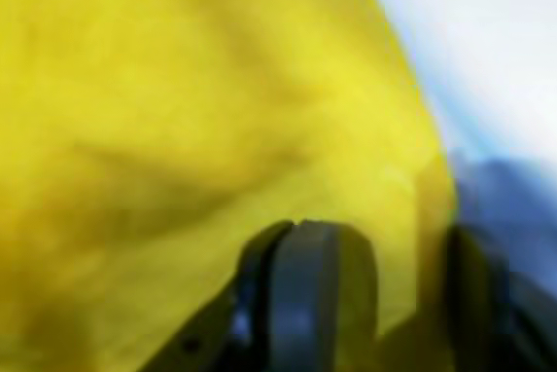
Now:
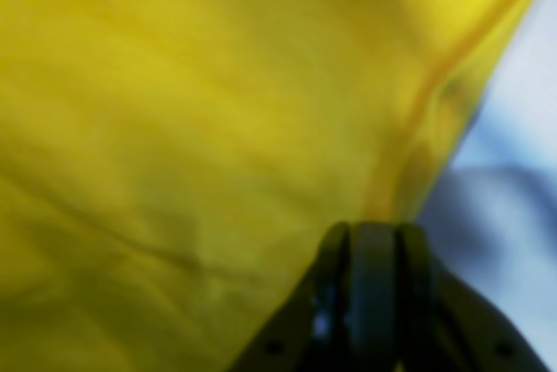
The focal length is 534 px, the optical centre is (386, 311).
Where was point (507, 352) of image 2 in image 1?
on the gripper
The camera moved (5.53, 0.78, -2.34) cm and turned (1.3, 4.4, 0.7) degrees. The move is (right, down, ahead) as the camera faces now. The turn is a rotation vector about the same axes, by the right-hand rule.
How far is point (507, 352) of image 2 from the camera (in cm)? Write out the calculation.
Same point in image 1: it moves with the camera, so can't triangulate
Estimated depth ≈ 8.3 cm
